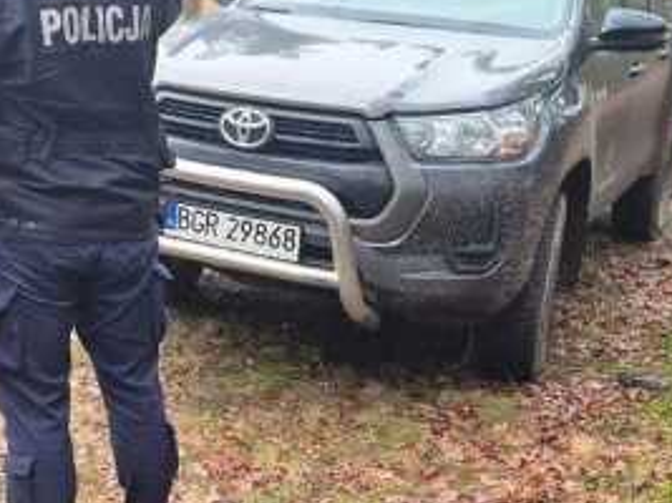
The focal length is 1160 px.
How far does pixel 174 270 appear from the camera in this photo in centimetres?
563

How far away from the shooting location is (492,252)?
15.0 ft

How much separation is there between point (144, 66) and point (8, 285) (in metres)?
0.71

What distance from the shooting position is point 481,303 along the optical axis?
4.63m

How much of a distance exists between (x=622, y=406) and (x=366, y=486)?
138 centimetres

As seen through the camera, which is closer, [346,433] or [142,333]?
[142,333]

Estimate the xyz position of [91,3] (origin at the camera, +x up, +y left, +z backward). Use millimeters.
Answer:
(652, 642, -2964)

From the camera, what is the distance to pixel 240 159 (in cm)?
461

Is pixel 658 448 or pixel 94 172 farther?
pixel 658 448

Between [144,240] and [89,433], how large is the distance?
64.8 inches

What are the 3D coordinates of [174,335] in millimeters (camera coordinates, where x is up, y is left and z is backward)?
(-406, 781, -5545)

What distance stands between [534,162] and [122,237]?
6.89 ft

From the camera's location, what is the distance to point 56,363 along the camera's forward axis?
312 cm

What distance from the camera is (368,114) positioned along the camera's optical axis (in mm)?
4445

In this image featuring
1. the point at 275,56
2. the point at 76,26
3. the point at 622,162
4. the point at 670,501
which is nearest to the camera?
the point at 76,26

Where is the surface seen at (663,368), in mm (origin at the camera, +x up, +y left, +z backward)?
(-535, -1496, -5576)

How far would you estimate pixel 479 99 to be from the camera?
458 centimetres

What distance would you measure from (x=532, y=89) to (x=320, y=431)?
1.64 meters

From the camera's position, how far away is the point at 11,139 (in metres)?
2.97

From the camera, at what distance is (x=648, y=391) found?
529 cm

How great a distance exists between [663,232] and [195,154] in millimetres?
4555

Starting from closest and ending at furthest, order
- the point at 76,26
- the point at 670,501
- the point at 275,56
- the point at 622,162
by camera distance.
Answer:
the point at 76,26 → the point at 670,501 → the point at 275,56 → the point at 622,162

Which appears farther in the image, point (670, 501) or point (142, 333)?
point (670, 501)
